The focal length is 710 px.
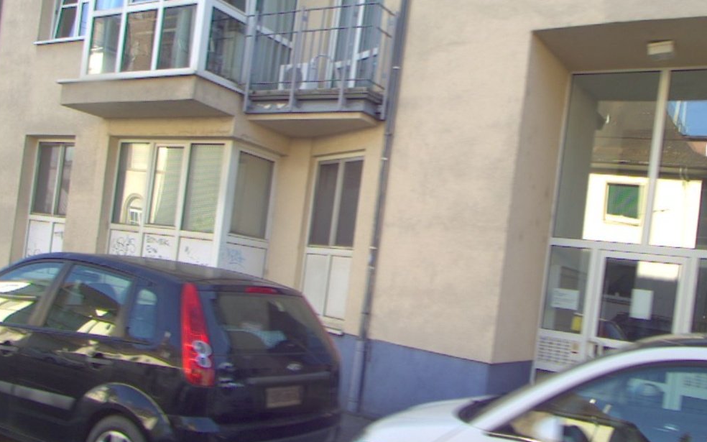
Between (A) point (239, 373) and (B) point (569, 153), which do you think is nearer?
(A) point (239, 373)

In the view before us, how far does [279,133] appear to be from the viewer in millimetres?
9659

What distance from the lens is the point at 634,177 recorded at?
11806 mm

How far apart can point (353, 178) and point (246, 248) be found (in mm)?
1832

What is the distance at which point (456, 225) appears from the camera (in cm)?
745

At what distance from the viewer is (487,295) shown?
23.3 feet

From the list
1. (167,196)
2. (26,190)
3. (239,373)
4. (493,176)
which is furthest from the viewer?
(26,190)

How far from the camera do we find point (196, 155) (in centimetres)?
974

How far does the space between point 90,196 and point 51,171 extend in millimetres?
1426

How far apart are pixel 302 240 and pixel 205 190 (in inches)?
55.5

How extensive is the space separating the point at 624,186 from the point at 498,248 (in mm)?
5937

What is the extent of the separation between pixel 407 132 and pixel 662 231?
16.4 feet

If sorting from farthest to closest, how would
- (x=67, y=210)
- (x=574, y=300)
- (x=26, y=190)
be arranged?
(x=26, y=190) → (x=67, y=210) → (x=574, y=300)

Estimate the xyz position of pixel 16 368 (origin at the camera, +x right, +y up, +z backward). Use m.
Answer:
(-2.15, -0.92, -4.65)

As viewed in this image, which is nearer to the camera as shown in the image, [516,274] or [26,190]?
[516,274]

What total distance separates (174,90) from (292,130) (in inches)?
58.5

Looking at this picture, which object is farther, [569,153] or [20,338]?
[569,153]

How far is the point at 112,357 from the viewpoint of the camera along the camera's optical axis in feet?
14.0

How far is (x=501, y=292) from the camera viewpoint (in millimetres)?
7039

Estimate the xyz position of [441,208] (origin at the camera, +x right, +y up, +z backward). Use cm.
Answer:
(95, 13, -762)

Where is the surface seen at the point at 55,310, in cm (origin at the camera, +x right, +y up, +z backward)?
(-190, -57, -466)

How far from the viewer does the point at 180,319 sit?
412 cm

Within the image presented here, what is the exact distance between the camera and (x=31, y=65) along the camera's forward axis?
39.3 ft
